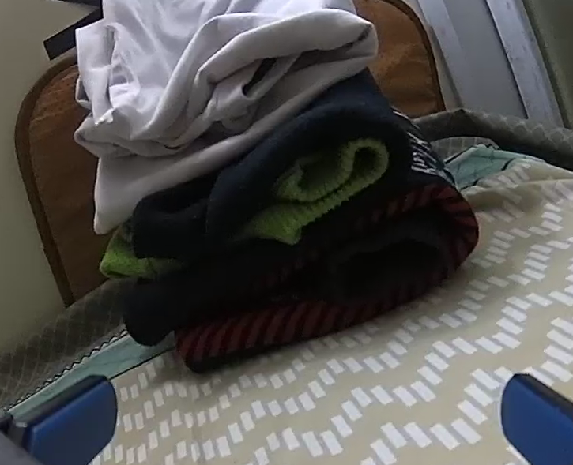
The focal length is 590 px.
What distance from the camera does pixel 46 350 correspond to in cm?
37.5

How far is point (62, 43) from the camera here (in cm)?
36.1

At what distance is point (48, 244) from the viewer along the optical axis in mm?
368

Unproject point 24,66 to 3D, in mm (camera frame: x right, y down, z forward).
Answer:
(-177, -113, 358)

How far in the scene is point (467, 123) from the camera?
0.409 m

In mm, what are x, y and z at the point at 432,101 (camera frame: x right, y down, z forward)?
(116, -107, 456)

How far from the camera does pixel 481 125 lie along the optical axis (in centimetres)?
40.4

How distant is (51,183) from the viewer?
1.179 ft

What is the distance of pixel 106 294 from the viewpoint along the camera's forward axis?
1.221ft

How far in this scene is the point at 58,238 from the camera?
1.193ft

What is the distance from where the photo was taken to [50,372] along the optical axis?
376mm

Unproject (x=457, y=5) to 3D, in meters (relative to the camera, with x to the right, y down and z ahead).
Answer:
(0.130, -0.179, 0.420)
